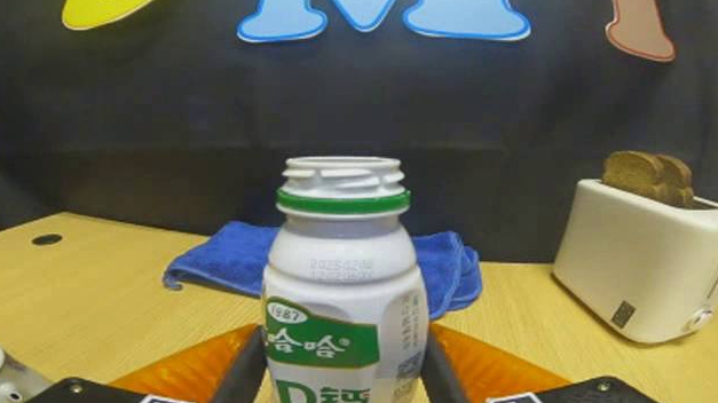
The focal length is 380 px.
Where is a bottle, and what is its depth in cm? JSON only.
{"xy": [342, 297], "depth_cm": 11.0}
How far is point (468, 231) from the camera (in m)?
0.47
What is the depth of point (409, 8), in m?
0.38
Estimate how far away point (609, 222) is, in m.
0.28
